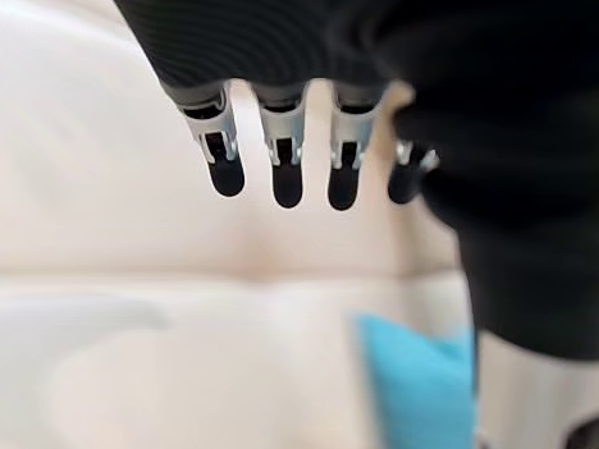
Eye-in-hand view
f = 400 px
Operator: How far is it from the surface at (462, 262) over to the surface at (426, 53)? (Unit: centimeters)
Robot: approximately 3.7 centimeters
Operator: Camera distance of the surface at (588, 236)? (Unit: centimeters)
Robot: approximately 5.6 centimeters
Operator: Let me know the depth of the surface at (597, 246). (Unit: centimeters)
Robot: approximately 5.5 centimeters
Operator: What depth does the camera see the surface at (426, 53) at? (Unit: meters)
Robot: approximately 0.066 meters
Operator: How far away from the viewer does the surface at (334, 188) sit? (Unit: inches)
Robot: approximately 7.9 inches
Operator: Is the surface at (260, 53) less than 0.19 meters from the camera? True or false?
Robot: true
